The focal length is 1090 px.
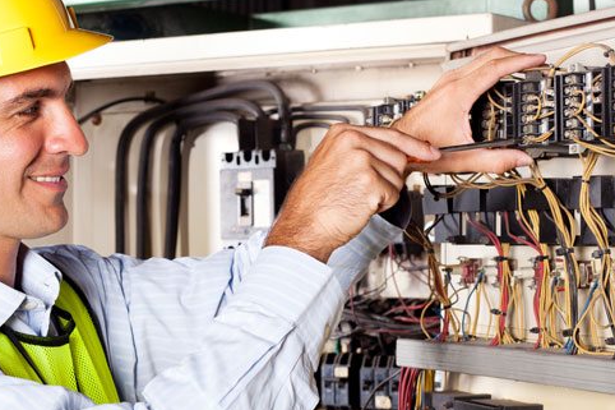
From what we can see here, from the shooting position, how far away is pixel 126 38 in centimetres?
244

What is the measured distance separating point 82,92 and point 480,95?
52.1 inches

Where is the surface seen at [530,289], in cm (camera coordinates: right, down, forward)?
(32, 12, 160)

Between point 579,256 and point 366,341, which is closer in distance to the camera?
point 579,256

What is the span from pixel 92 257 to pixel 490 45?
2.22 feet

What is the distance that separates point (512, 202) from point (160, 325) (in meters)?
0.52

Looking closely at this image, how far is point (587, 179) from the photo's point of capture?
57.0 inches

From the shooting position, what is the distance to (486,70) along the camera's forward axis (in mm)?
1385

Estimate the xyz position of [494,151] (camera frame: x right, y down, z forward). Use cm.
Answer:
(23, -6, 134)

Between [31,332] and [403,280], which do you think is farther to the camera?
[403,280]

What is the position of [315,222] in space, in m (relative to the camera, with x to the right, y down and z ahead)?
(0.01, 0.02, 1.12)

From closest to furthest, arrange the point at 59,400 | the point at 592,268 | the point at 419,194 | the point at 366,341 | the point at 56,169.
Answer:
the point at 59,400 < the point at 56,169 < the point at 592,268 < the point at 419,194 < the point at 366,341

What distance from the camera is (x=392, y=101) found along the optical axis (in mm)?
1679

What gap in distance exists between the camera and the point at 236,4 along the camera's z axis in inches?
339

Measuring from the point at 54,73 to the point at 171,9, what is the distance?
127 cm

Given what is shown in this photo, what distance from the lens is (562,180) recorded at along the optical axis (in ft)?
4.92

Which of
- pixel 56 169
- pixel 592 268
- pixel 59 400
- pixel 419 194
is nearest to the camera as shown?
pixel 59 400

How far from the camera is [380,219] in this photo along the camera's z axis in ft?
4.67

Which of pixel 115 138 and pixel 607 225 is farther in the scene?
pixel 115 138

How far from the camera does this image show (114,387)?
4.58ft

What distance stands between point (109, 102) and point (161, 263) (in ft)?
3.24

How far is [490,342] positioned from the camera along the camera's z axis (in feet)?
5.32

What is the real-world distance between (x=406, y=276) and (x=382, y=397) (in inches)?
10.7
